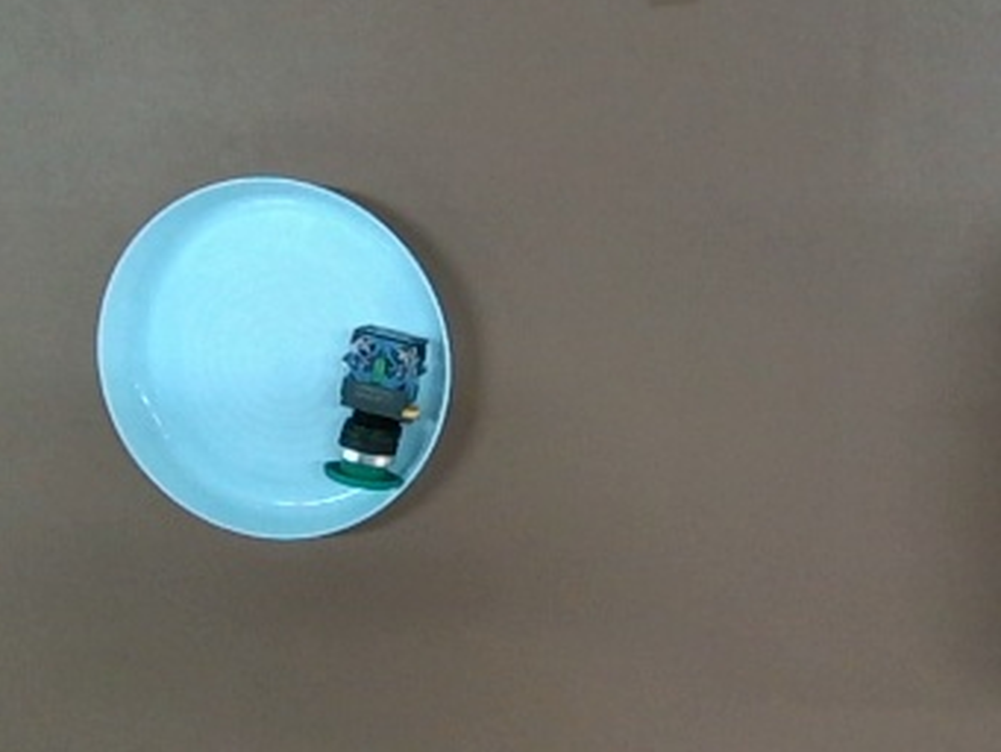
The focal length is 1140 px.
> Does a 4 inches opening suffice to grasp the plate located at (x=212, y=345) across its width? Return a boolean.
false
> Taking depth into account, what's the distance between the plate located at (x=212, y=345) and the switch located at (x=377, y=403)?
0.105 metres
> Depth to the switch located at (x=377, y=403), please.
0.559 metres
